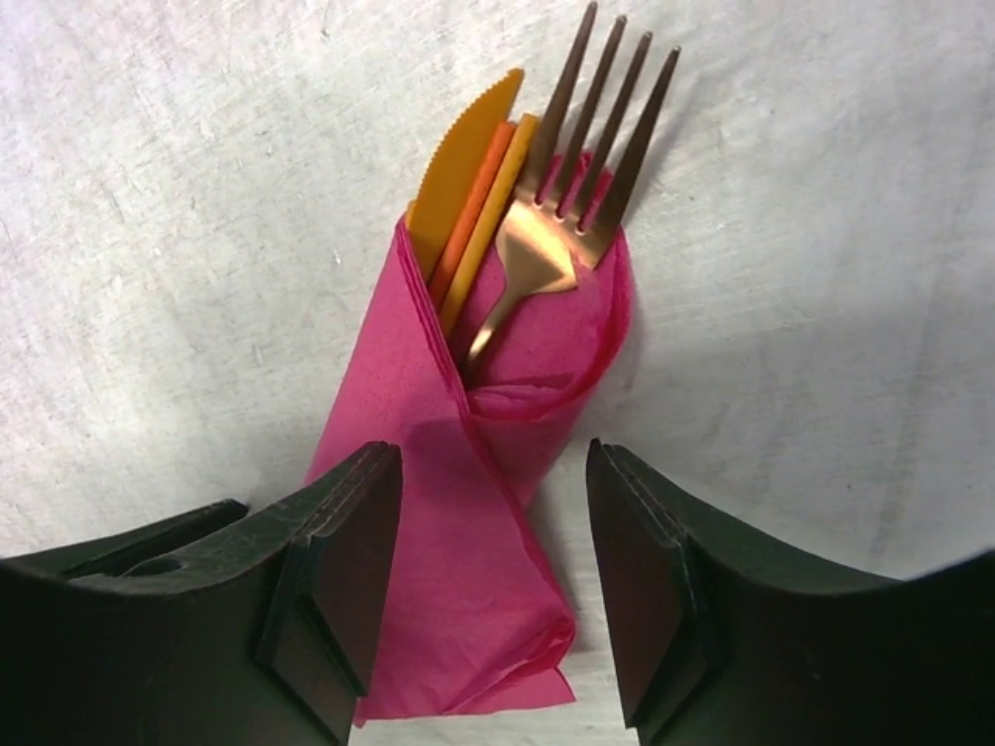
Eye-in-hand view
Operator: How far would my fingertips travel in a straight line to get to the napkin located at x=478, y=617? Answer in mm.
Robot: About 60mm straight-line.
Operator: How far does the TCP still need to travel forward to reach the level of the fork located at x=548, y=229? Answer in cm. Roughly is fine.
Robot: About 4cm.
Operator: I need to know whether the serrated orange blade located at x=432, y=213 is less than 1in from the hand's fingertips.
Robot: no
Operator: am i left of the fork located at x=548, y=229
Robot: yes
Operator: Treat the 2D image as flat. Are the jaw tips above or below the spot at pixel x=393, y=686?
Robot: The jaw tips appear above the spot at pixel x=393, y=686 in the 2D image.
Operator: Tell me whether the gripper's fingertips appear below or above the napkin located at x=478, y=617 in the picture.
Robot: In the picture, the gripper's fingertips are above the napkin located at x=478, y=617.
